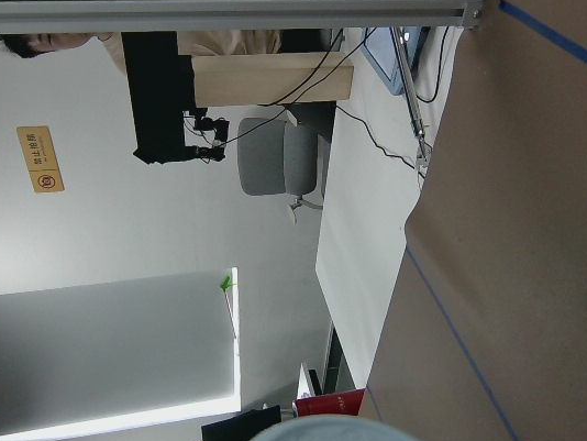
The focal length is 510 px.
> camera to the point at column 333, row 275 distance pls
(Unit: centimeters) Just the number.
160.3
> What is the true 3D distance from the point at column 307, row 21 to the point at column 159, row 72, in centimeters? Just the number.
74.6
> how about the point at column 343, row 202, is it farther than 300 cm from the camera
No.
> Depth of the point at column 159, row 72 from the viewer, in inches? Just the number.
46.1
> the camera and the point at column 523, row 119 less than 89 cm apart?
Yes.
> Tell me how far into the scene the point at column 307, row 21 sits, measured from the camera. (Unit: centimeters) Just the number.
51.7
